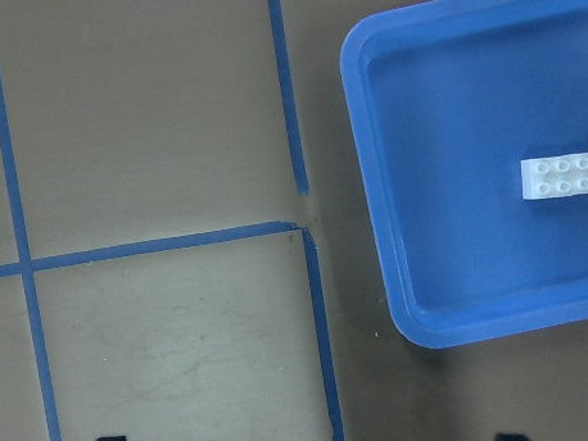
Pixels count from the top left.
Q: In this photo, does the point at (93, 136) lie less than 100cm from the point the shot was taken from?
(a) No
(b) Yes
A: b
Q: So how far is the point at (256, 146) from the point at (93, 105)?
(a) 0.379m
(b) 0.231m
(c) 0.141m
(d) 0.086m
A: c
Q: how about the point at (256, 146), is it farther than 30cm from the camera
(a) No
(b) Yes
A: b
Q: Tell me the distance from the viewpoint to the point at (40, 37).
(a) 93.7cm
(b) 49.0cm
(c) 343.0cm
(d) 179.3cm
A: b
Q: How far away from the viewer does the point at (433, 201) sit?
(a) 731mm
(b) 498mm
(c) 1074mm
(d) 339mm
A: b
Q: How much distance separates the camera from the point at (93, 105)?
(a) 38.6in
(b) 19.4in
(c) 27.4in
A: b
